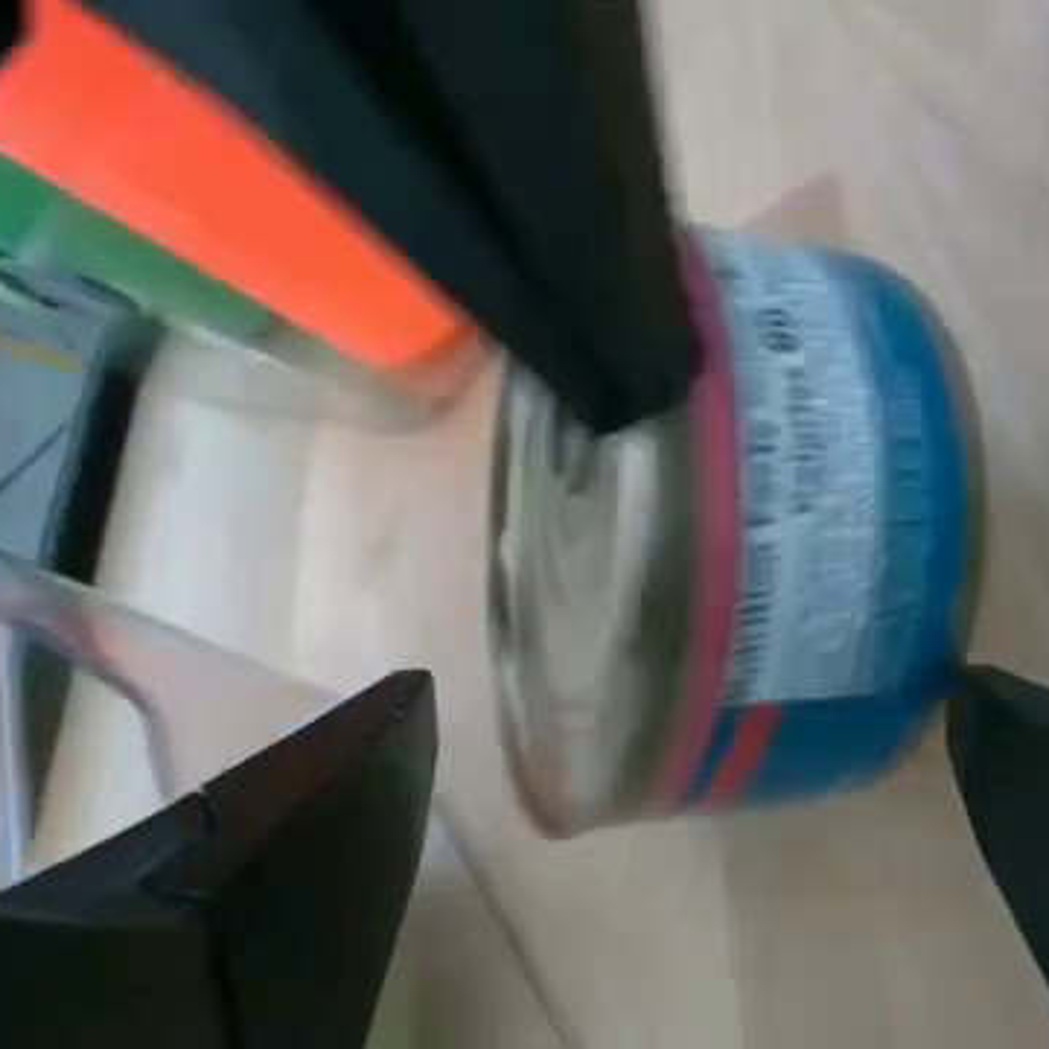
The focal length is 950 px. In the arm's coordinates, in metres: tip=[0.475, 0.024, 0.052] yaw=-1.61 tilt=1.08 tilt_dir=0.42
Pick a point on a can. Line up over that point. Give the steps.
Can: pixel (741, 540)
Spot straight below the gripper: (689, 699)
Offset right in the picture ≈ 0.017 m
Offset up in the picture ≈ 0.008 m
Picture right, in the arm's axes = (cos(yaw), sin(yaw)) = (cos(-1.61), sin(-1.61)) = (-0.039, -0.999)
Picture up, in the arm's axes = (-sin(yaw), cos(yaw)) = (0.999, -0.039)
Move = offset right · picture right + offset up · picture up = 0.017 · (-0.039, -0.999) + 0.008 · (0.999, -0.039) = (0.007, -0.017) m
Goal = tip + move = (0.475, 0.024) + (0.007, -0.017) = (0.482, 0.007) m
Distance to move = √(0.007² + (-0.017)²) = 0.018 m
Lined up already (within 0.02 m)? 0.018 < 0.02, so yes
